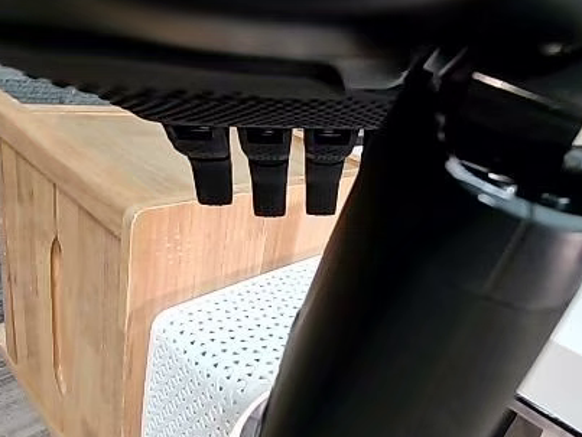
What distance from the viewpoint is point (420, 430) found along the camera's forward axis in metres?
0.075

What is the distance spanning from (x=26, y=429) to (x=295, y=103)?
3.485 ft

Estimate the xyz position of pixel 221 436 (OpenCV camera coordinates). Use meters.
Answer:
(-0.056, 0.177, 0.362)

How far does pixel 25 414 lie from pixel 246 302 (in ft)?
2.335

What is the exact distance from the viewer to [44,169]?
449 millimetres

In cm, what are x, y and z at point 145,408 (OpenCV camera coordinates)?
(-14.8, 19.5, 46.1)

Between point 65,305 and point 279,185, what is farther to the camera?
point 65,305

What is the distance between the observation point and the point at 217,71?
6.2 centimetres

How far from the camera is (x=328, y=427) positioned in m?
0.081

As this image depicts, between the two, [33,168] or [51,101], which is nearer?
[33,168]

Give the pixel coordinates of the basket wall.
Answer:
(217,381)

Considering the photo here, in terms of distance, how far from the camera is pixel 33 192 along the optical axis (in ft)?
1.593

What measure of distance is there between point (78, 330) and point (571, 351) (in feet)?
1.855

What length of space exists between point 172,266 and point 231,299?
0.071m

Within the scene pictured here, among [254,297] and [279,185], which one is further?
[254,297]

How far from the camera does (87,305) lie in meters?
0.447

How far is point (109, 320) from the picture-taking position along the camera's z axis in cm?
42.1

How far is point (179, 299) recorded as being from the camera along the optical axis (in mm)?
420
